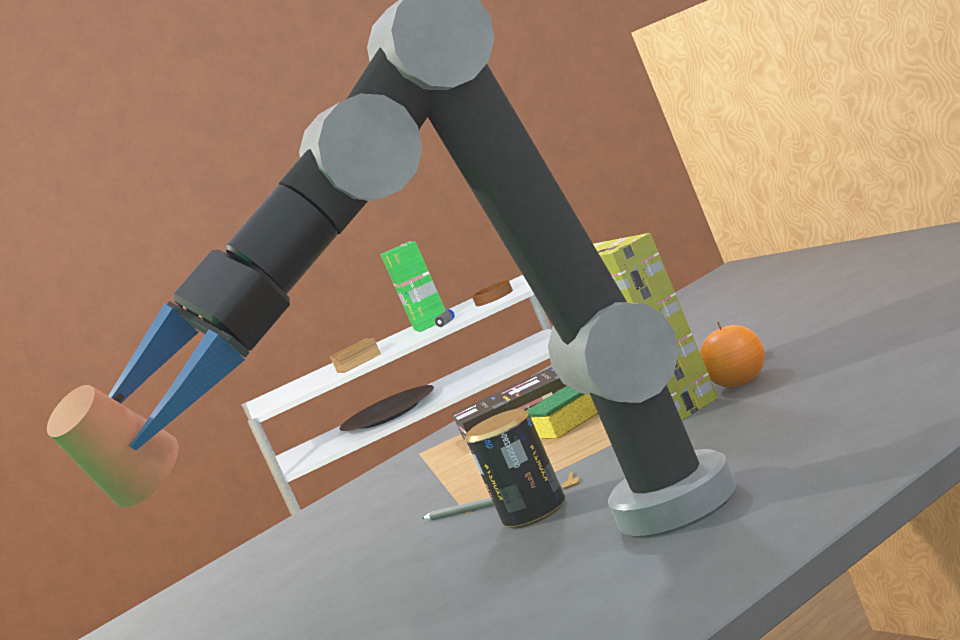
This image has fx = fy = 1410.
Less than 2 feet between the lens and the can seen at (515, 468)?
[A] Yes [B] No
[B]
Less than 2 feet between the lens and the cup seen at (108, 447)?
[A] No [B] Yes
[A]
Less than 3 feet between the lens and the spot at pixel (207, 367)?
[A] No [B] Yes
[A]
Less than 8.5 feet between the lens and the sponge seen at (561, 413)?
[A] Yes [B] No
[A]
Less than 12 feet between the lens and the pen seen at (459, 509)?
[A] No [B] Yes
[B]
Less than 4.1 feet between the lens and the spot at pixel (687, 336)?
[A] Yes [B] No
[B]
